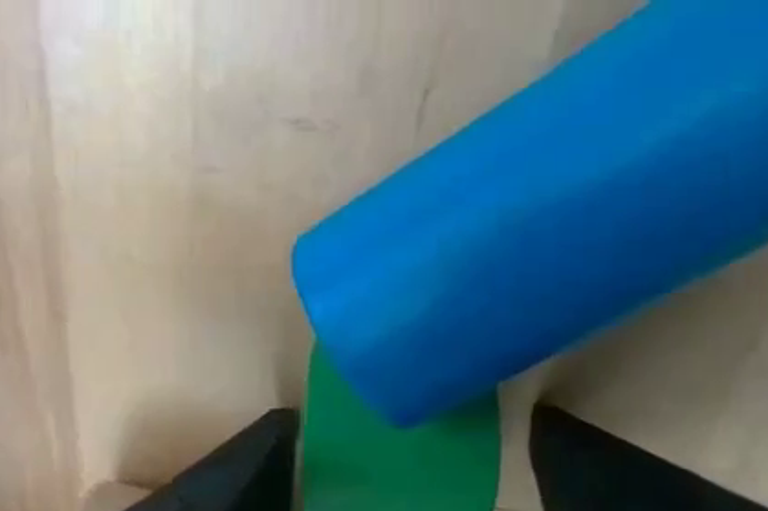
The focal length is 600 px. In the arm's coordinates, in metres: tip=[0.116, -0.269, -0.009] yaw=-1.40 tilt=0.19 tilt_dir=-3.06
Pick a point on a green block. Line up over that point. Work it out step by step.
Green block: at (393, 486)
Spot straight below the gripper: (408, 438)
Gap right in the image ≈ -0.004 m
Gap up in the image ≈ 0.012 m (measured parallel to the ground, though from here the point appears below the landing spot)
Image right, in the arm's axes = (cos(yaw), sin(yaw)) = (cos(-1.40), sin(-1.40)) = (0.170, -0.985)
Image up, in the arm's axes = (-sin(yaw), cos(yaw)) = (0.985, 0.170)
Move = gap right × image right + gap up × image up = -0.004 × (0.170, -0.985) + 0.012 × (0.985, 0.170) = (0.011, 0.006) m
Target = tip + move = (0.116, -0.269) + (0.011, 0.006) = (0.127, -0.263) m
Length of the move = √(0.011² + 0.006²) = 0.013 m
Lined up before moving (within 0.02 m)? 0.013 < 0.02, so yes
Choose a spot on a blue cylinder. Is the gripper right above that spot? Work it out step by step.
Blue cylinder: at (605, 202)
Spot straight below the gripper: (408, 438)
Gap right in the image ≈ 0.015 m
Gap up in the image ≈ 0.054 m
Image right, in the arm's axes = (cos(yaw), sin(yaw)) = (cos(-1.40), sin(-1.40)) = (0.170, -0.985)
Image up, in the arm's axes = (-sin(yaw), cos(yaw)) = (0.985, 0.170)
Move = gap right × image right + gap up × image up = 0.015 × (0.170, -0.985) + 0.054 × (0.985, 0.170) = (0.056, -0.006) m
Target = tip + move = (0.116, -0.269) + (0.056, -0.006) = (0.172, -0.275) m
Length of the move = √(0.056² + (-0.006)²) = 0.056 m
Lined up (within 0.02 m)? 0.056 ≥ 0.02, so no
